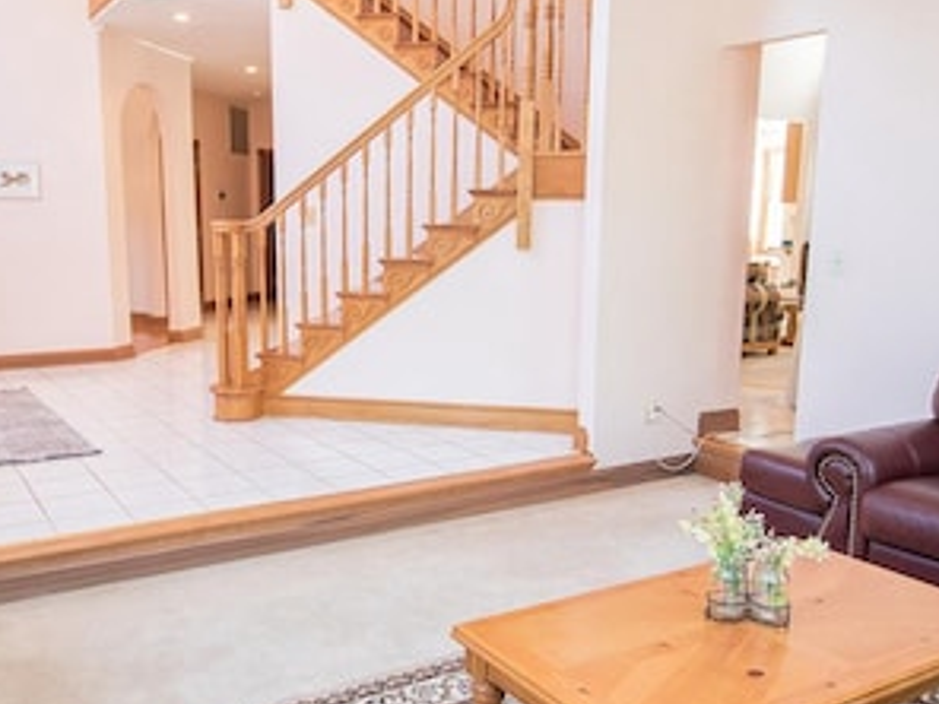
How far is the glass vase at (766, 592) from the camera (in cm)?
230.5
